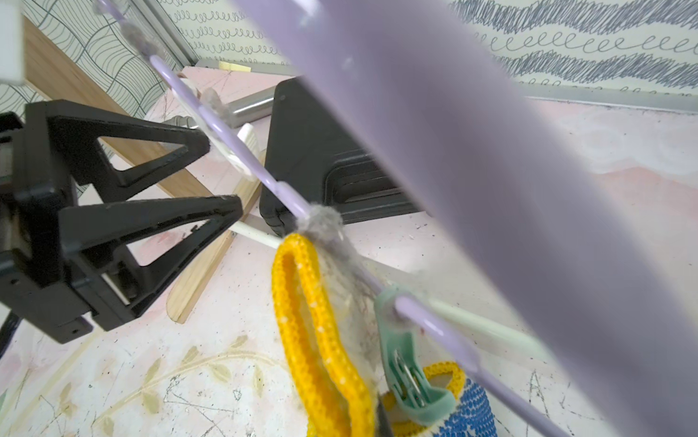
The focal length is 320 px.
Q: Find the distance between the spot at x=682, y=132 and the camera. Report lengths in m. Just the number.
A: 0.293
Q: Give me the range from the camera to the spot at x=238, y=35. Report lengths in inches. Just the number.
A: 21.3
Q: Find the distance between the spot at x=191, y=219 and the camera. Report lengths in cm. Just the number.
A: 16.0
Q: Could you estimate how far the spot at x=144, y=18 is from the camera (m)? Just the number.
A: 0.570
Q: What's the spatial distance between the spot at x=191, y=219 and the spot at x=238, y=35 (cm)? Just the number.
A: 49.3
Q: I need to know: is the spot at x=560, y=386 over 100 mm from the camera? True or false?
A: True
